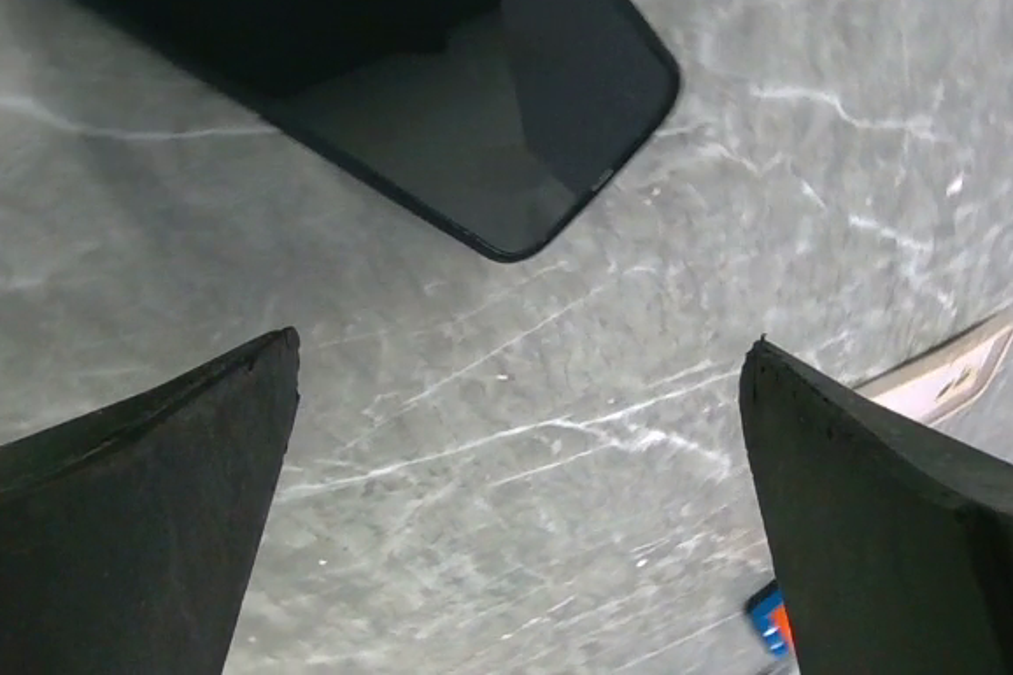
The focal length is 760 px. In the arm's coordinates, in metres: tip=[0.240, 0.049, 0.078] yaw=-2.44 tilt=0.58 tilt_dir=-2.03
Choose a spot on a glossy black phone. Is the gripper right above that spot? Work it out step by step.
Glossy black phone: pixel (388, 27)
Where the gripper would land: (400, 199)
Error right in the image ≈ 0.001 m
Error up in the image ≈ 0.045 m
Image right, in the arm's axes = (cos(yaw), sin(yaw)) = (cos(-2.44), sin(-2.44)) = (-0.764, -0.645)
Image up, in the arm's axes = (-sin(yaw), cos(yaw)) = (0.645, -0.764)
Move = error right × image right + error up × image up = 0.001 × (-0.764, -0.645) + 0.045 × (0.645, -0.764) = (0.028, -0.035) m
Target = tip + move = (0.240, 0.049) + (0.028, -0.035) = (0.268, 0.014) m
Distance to move = √(0.028² + (-0.035)²) = 0.045 m
Lined up (within 0.02 m)? 0.045 ≥ 0.02, so no
